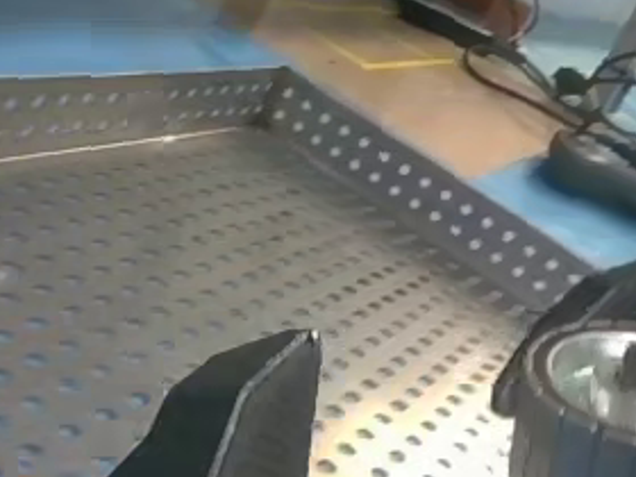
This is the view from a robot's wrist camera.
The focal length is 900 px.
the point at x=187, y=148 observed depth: 47.5 centimeters
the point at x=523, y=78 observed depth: 101.6 centimeters
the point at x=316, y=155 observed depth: 54.3 centimeters
